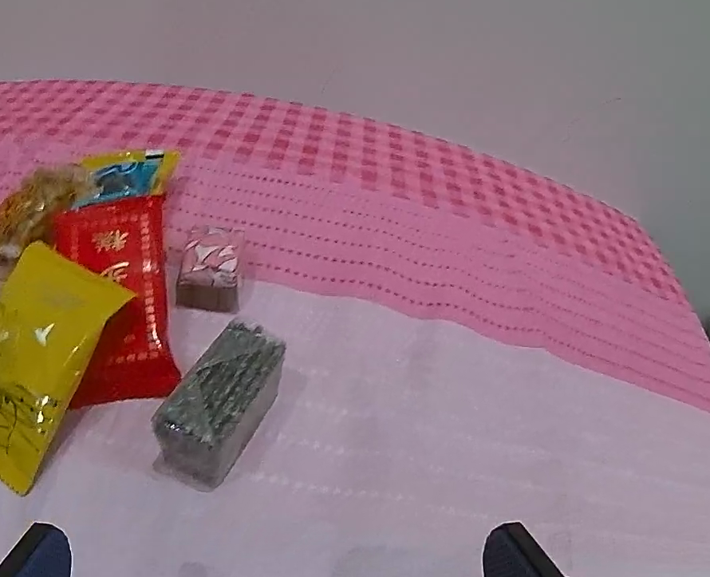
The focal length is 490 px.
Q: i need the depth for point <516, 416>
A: 25.2 cm
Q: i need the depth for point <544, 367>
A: 28.7 cm
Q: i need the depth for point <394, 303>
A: 29.0 cm
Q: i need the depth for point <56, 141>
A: 35.4 cm
